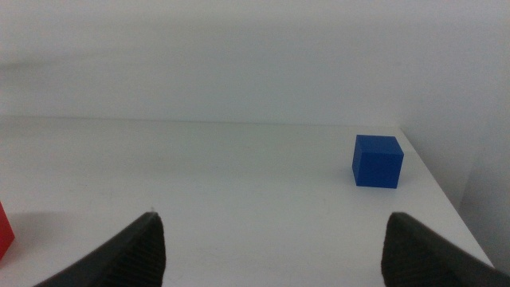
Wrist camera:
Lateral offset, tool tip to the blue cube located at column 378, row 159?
right 14.6cm
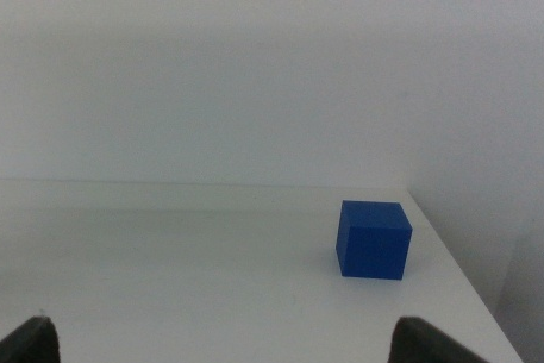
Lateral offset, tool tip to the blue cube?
right 14.1cm
